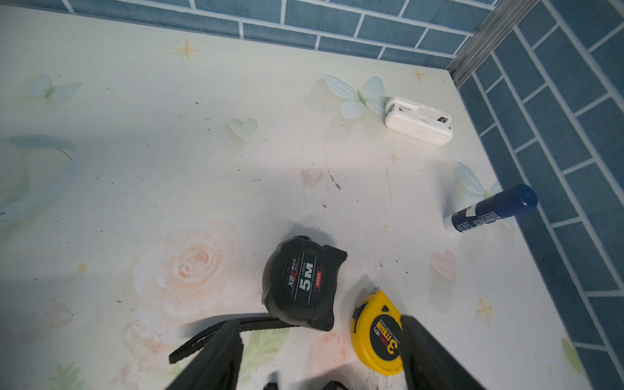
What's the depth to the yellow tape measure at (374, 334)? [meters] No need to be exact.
0.20 m.
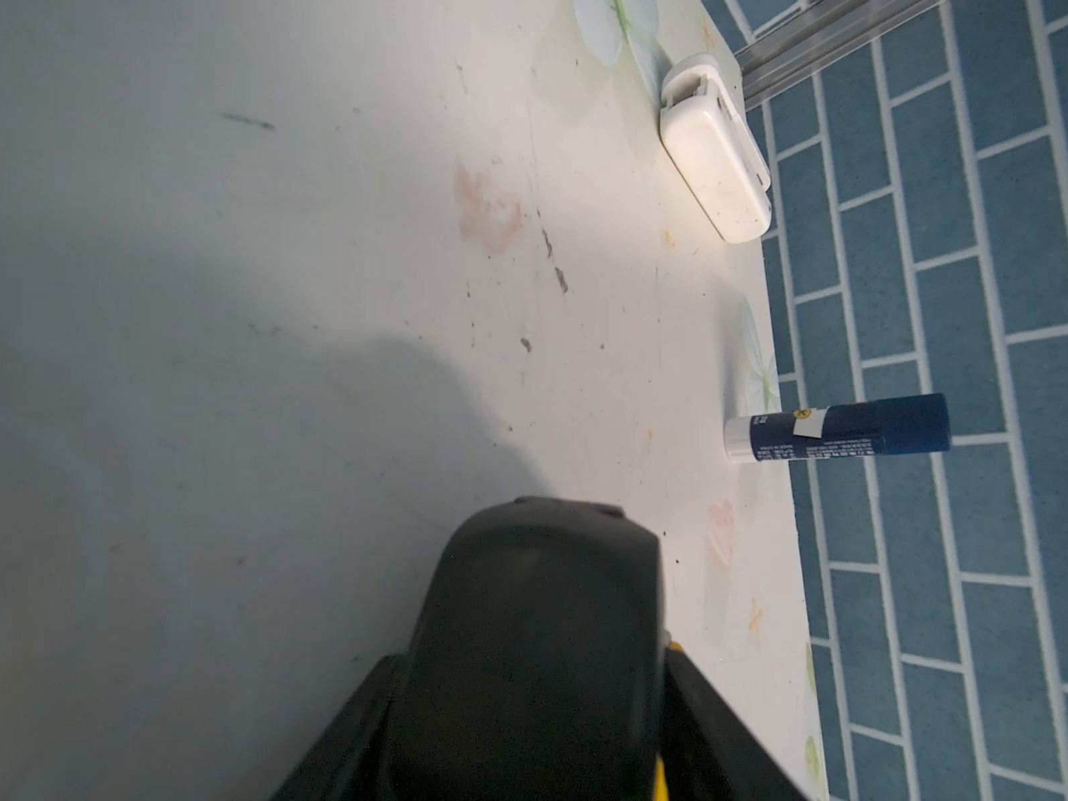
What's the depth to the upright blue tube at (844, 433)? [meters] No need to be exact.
0.22 m.
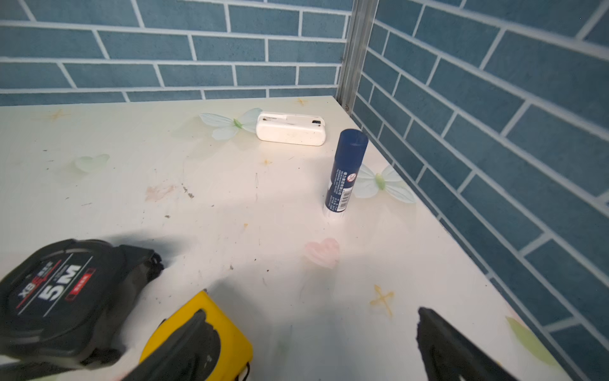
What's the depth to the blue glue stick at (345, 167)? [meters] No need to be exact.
0.20 m.
